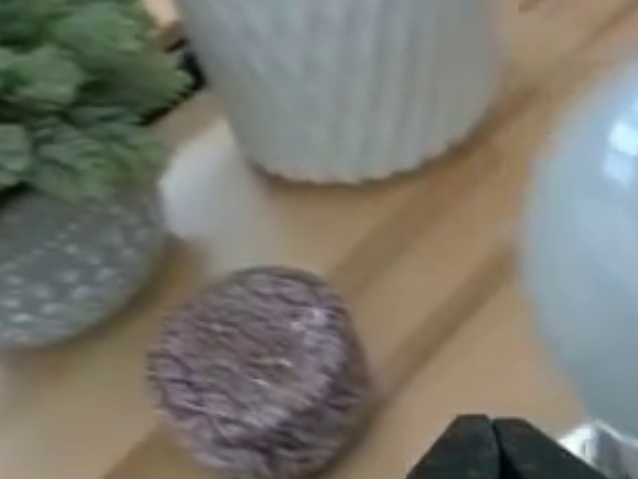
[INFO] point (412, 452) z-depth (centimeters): 23.5
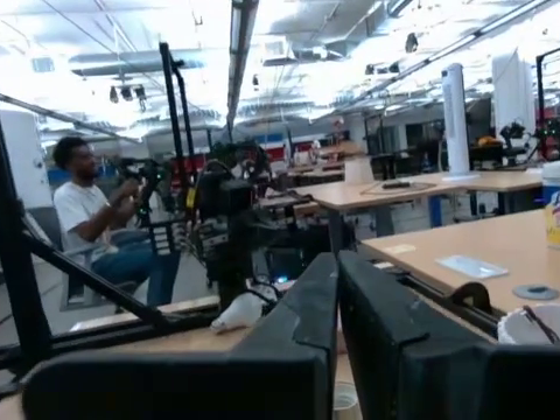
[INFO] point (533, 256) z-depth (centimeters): 87.9
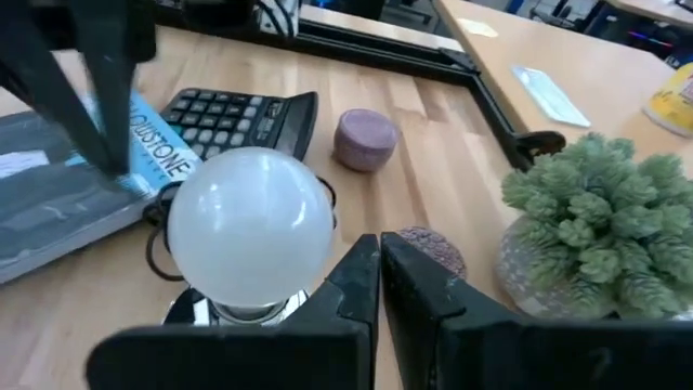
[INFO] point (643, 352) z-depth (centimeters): 3.4
